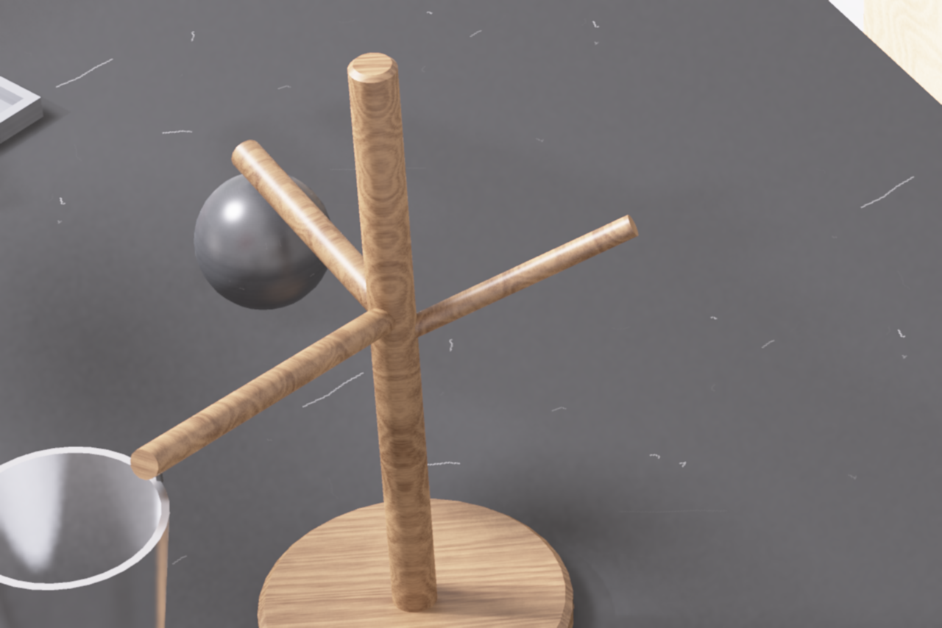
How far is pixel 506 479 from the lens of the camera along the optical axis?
1720 mm

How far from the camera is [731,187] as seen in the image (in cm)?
187.6

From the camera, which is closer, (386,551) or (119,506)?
(119,506)

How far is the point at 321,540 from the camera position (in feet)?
5.491

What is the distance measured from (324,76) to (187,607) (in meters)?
0.386

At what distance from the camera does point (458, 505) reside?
66.40 inches

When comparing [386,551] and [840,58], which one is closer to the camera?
[386,551]

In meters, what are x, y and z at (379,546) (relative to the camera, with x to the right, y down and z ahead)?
(-0.038, 0.097, 1.669)

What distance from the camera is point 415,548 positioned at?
1.614 m

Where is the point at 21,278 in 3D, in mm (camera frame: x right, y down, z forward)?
(-207, -16, 1849)

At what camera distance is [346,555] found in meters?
1.665

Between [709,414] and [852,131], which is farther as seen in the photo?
[852,131]

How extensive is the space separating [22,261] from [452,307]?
372 millimetres

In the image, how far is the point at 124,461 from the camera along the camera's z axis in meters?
1.412

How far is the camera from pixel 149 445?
1392mm

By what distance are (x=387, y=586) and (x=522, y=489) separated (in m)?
0.094

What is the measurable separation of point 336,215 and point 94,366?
150mm
